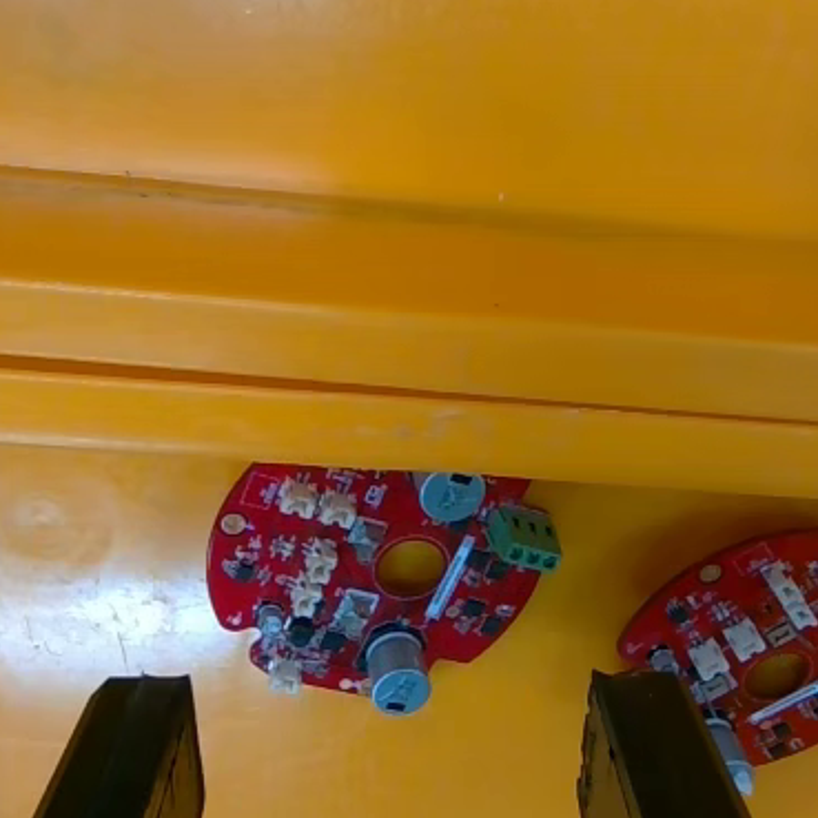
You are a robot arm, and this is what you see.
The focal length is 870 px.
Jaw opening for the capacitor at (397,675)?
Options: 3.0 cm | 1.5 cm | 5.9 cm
1.5 cm
